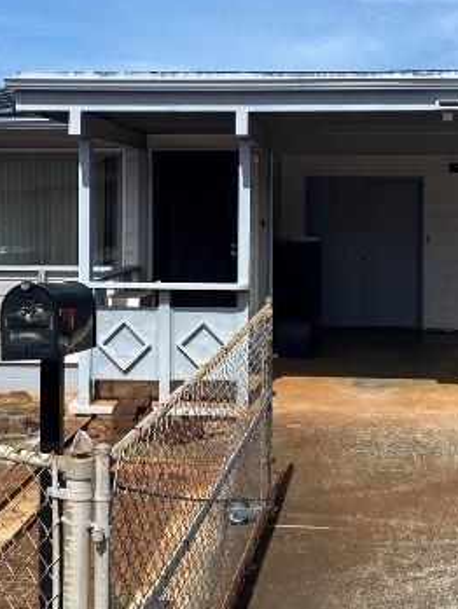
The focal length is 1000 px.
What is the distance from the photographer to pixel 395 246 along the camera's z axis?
1326cm

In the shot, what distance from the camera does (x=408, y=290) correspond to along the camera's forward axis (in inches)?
523

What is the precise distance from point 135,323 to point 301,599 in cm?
410

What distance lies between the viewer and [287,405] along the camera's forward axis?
8.66m

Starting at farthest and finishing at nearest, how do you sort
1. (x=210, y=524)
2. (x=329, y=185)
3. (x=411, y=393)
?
(x=329, y=185) > (x=411, y=393) > (x=210, y=524)

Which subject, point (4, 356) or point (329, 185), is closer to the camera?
point (4, 356)

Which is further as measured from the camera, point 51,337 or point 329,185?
point 329,185

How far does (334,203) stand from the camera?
13368 millimetres

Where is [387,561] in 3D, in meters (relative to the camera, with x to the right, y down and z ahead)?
(0.78, 1.26, 5.03)

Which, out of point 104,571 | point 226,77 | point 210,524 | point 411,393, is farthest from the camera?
point 411,393

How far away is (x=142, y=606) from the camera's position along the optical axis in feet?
10.1

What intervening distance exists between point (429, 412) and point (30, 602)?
462 centimetres

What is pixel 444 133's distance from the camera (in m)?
10.4

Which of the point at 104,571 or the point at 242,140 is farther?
the point at 242,140

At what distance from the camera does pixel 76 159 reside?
9.92 m

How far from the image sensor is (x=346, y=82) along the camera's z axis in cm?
773

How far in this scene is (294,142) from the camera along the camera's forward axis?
1143 centimetres

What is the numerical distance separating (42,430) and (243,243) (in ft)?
17.5

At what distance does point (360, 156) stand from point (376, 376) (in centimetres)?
389

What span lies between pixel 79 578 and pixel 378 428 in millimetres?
5635

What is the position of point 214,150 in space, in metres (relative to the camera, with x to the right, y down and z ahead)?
(-0.16, -1.66, 10.69)

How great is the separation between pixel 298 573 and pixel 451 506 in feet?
4.64

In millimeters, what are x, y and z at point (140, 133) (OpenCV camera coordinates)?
(-922, -1791, 10308)
